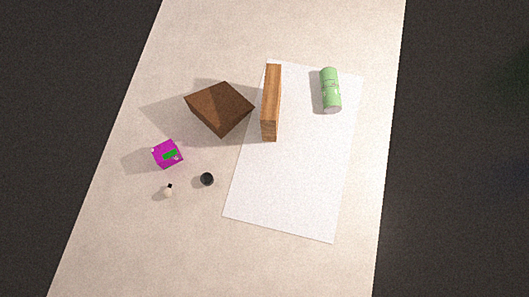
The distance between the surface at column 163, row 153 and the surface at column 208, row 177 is 14.0 cm.
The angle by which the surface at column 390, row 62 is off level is 0°.
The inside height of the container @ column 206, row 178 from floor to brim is 1.8 cm.
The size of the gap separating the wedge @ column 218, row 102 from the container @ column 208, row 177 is 10.8 cm.
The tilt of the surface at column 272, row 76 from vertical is 90°.
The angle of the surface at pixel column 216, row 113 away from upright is 58°.
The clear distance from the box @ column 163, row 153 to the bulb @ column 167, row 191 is 4.8 cm.
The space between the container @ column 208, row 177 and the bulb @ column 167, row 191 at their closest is 7.9 cm.
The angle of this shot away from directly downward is 20°.
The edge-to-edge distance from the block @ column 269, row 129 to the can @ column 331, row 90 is 11.7 cm.
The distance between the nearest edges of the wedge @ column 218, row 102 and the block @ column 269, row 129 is 3.1 cm.
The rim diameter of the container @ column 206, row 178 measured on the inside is 3.4 cm.
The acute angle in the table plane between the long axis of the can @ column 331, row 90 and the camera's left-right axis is 87°.
